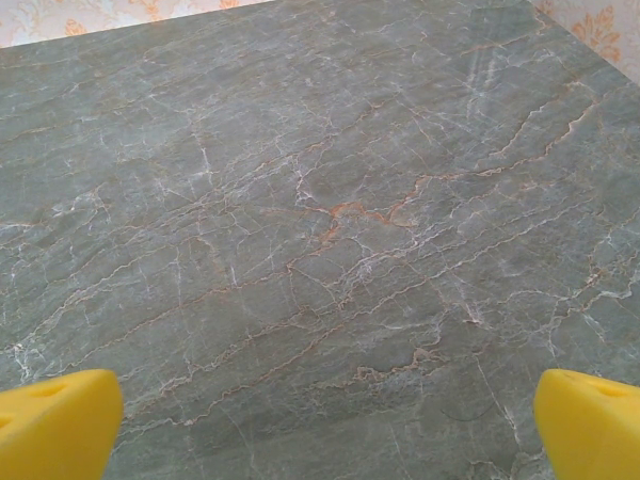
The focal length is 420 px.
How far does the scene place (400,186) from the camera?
0.711 feet

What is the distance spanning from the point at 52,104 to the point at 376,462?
0.31m

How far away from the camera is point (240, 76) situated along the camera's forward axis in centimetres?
29.5

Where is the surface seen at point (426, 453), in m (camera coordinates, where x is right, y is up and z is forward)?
(0.036, -0.072, 0.141)

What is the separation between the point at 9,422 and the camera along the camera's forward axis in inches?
2.74

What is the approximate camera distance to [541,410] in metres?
0.09

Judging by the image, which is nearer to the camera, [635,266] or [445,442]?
[445,442]

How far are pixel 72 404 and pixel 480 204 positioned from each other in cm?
18.5

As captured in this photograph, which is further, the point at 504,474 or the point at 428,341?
the point at 428,341

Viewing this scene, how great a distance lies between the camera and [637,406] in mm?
72

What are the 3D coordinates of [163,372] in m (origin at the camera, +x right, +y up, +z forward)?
(-0.062, -0.052, 0.166)

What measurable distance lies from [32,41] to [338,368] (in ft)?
1.36

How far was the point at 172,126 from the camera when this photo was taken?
26.5 cm

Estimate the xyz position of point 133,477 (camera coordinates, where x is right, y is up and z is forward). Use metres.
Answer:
(-0.064, -0.081, 0.144)

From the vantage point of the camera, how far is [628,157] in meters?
0.22

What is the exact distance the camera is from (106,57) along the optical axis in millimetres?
329

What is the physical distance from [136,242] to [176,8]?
280 mm

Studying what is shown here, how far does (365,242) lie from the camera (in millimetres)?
196

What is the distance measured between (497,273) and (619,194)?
8.3cm

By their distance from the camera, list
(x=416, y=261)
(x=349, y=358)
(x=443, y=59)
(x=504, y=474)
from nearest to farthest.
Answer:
(x=504, y=474) → (x=349, y=358) → (x=416, y=261) → (x=443, y=59)

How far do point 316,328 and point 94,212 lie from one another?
0.14m

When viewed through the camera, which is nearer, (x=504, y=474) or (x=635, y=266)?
(x=504, y=474)

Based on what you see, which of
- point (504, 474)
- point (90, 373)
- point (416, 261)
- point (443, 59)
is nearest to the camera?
point (90, 373)
